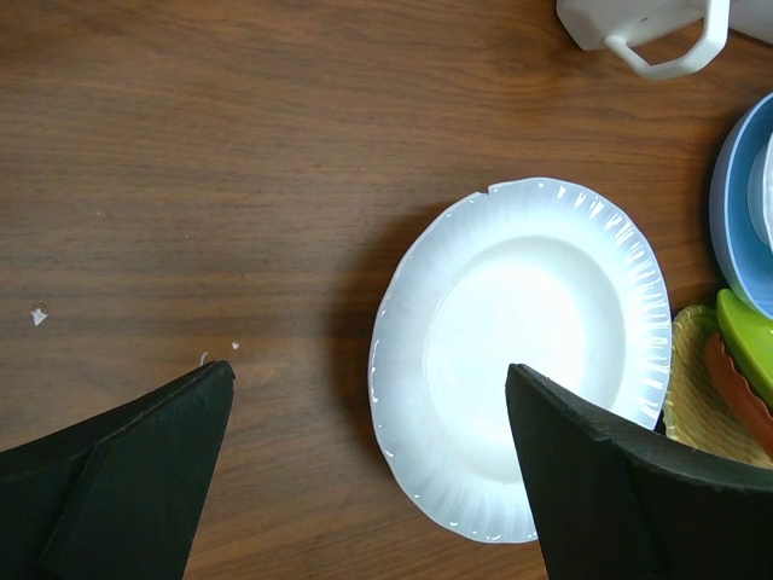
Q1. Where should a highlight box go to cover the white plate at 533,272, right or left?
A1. Right.

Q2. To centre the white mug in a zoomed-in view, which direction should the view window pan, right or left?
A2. Right.

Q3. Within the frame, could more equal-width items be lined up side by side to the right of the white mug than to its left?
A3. No.

